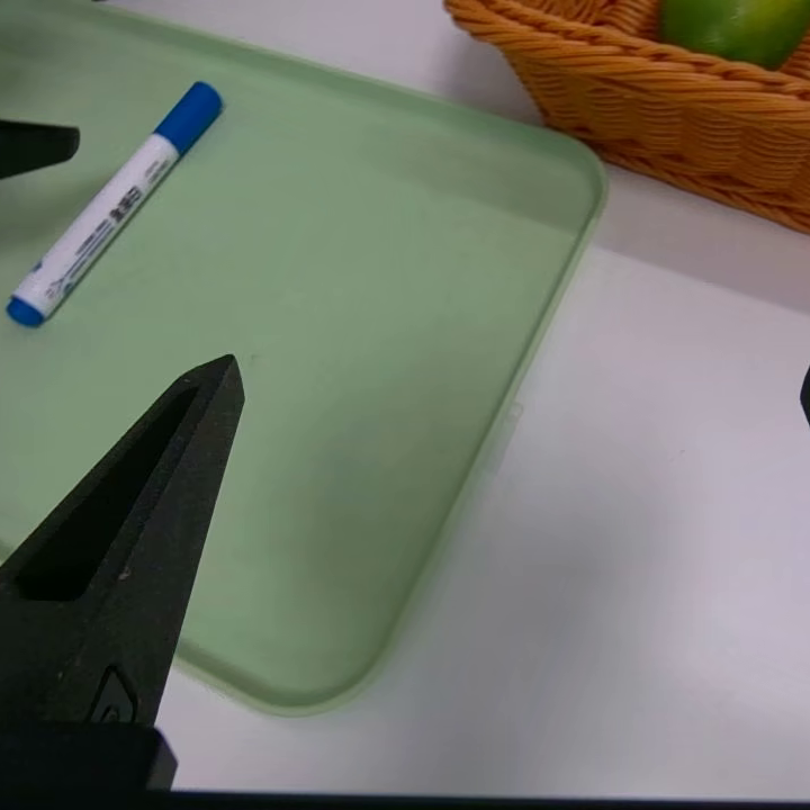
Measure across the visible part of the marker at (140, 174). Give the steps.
Real span ≈ 14.4 cm
Opposite edges: (17, 322), (212, 89)
Apparent span = √((212 − 17)² + (322 − 89)²) = 304 px
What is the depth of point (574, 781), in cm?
23.1
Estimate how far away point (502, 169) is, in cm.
33.9
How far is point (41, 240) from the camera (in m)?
0.338
